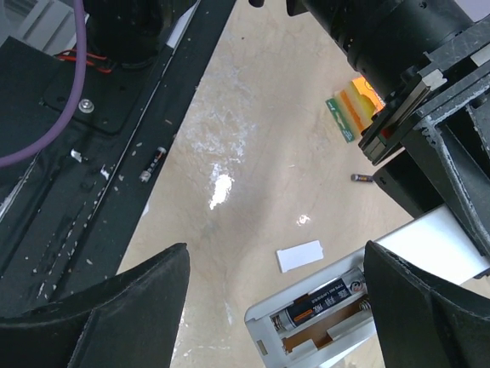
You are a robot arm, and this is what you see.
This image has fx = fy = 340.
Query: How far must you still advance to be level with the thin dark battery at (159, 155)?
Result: Estimated 0.193 m.
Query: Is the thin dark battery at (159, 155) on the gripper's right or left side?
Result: Left, no doubt.
